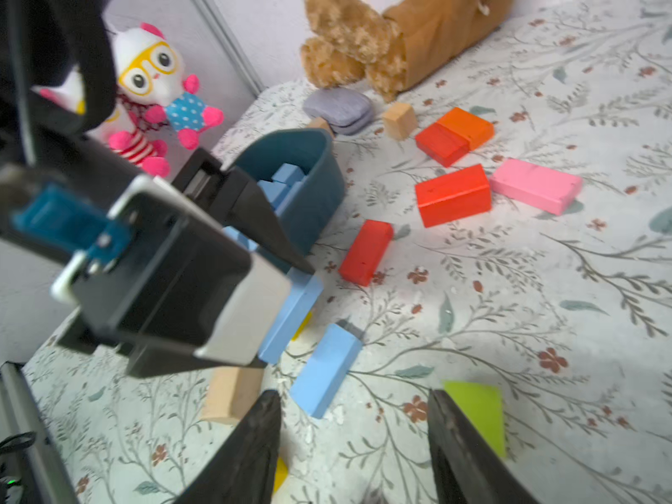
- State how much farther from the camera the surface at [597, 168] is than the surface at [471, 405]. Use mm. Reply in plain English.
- by 67 mm
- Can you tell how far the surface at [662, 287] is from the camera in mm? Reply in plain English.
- It's about 157 mm away.
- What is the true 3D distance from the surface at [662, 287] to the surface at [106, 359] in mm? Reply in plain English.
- Estimated: 552 mm.
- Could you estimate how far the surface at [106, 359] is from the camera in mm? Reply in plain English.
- The surface at [106, 359] sits about 386 mm away.
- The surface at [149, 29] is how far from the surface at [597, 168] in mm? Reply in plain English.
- Around 725 mm.
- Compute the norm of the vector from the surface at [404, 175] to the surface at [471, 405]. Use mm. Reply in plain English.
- Somewhere around 233 mm.
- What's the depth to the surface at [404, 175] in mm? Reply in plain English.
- About 318 mm from the camera.
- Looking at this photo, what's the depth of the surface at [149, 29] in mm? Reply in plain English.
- The camera is 543 mm from the surface at [149, 29].
